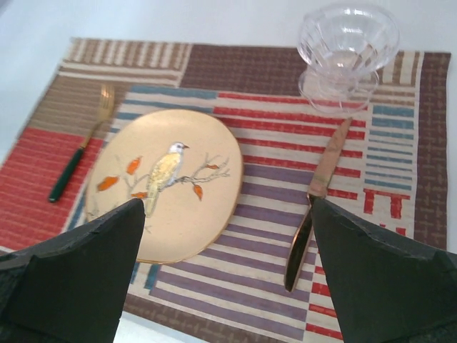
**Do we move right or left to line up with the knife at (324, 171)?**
Right.

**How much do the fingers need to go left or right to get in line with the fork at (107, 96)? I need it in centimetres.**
Left by 19.3 centimetres.

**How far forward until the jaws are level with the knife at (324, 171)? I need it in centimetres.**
12.1 centimetres.

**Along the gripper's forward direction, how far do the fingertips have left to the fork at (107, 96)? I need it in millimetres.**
291 millimetres.

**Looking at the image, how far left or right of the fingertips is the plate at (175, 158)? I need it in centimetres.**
Left by 6.9 centimetres.

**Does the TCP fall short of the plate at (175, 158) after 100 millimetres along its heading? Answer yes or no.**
Yes.

